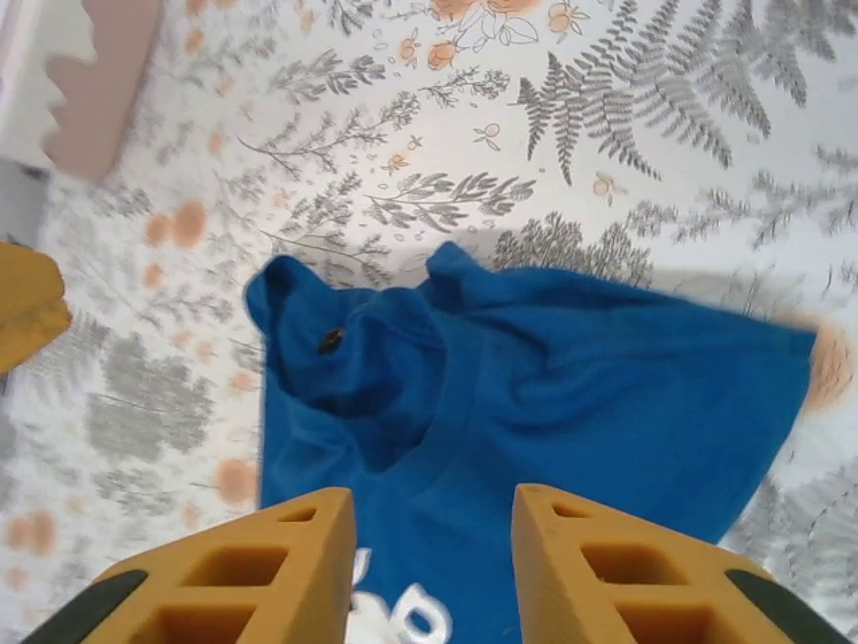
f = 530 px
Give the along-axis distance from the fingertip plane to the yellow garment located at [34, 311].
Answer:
10.0cm
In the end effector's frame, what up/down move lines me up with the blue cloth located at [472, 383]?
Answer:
5.3cm down
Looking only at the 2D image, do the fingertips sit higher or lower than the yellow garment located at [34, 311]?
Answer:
lower
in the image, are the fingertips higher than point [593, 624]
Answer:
yes
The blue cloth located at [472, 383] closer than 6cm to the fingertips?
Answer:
no
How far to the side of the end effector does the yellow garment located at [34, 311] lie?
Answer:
14.2cm left
